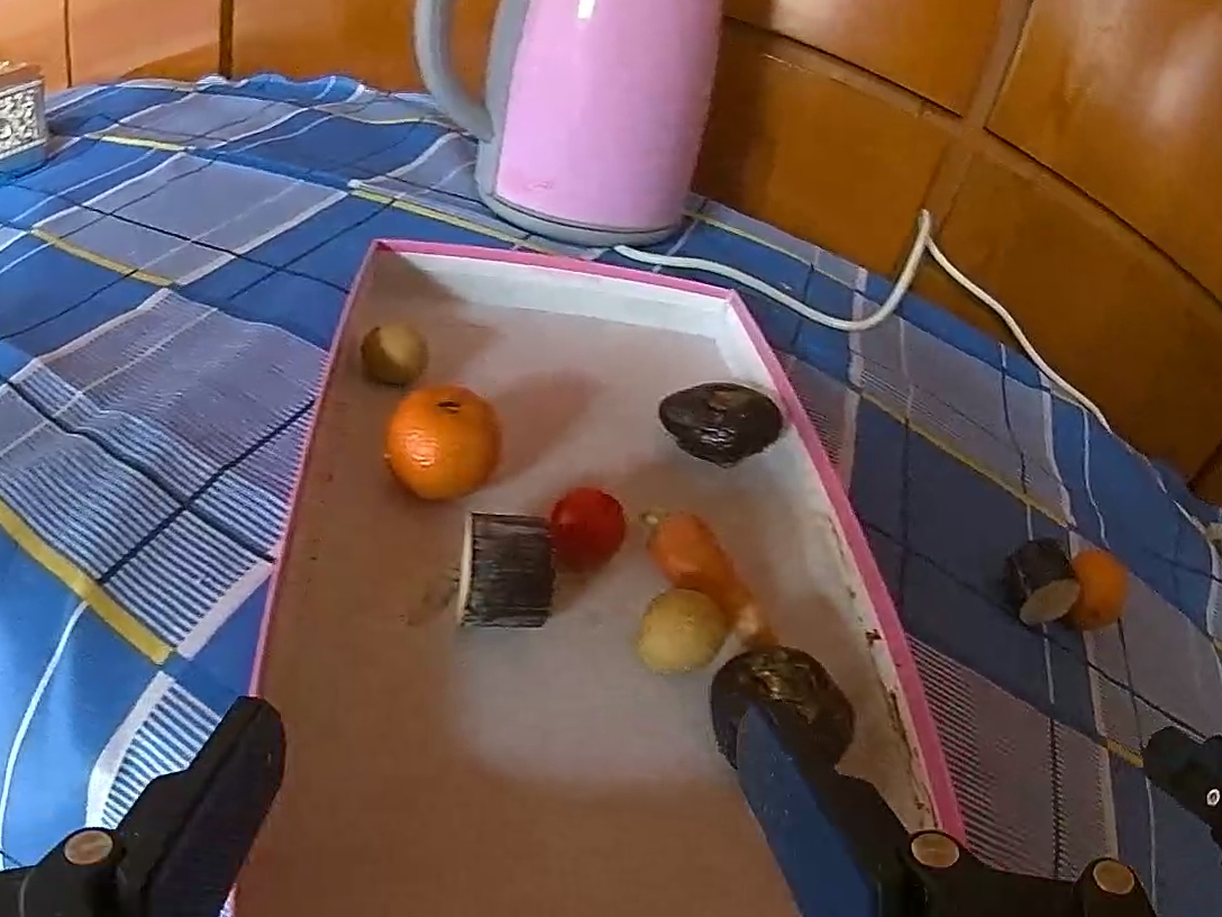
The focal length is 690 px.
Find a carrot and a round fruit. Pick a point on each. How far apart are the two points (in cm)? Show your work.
Carrot: at (680, 546), depth ≈ 22.0 cm
Round fruit: at (443, 445), depth ≈ 21.9 cm
Offset in the image plane ≈ 8.3 cm
Depth offset = 22.0 − 21.9 = 0.1 cm
Straight-line distance = √(offset in the image plane² + depth offset²) = √(8.3² + 0.1²) = 8.3 cm
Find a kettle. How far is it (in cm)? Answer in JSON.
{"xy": [592, 115], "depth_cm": 35.1}
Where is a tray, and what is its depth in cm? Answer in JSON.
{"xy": [492, 800], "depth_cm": 17.1}
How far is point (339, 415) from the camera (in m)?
0.248
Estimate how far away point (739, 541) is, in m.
0.251
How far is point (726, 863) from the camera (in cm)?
16.6
